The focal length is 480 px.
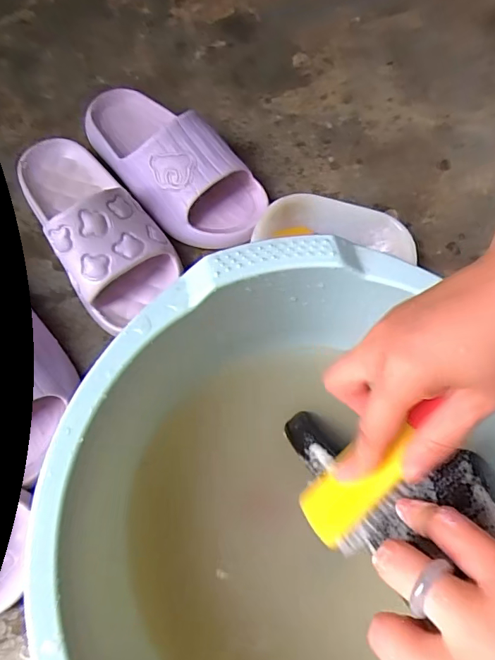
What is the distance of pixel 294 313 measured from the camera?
1.256 feet

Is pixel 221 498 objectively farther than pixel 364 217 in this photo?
No

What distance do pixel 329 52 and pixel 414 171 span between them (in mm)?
209

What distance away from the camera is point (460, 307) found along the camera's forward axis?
0.23m

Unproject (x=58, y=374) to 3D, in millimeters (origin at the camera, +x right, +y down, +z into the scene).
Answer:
(-172, 40, 433)

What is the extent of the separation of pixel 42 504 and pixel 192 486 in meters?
0.14

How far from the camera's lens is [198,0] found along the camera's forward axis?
2.147ft

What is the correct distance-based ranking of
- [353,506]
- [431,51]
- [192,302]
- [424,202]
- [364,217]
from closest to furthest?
[353,506], [192,302], [364,217], [424,202], [431,51]

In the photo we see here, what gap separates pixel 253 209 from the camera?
521 mm

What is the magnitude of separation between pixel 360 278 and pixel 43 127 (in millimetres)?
459

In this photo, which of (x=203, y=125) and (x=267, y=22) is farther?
(x=267, y=22)

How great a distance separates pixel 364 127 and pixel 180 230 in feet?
0.88

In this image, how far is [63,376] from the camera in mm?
435

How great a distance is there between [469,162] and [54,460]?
542 mm

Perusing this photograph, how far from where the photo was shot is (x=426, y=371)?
8.76 inches

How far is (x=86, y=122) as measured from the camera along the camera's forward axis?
1.839 ft

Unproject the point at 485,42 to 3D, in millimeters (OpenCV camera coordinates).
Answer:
(317, -383, 633)

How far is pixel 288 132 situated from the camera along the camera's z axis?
573mm

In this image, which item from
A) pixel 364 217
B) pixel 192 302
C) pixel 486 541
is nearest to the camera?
pixel 486 541

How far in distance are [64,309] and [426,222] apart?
404 mm

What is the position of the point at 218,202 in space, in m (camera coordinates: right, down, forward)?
(-0.032, -0.139, 0.519)

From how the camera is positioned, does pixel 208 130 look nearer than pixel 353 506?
No

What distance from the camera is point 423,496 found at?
268 millimetres
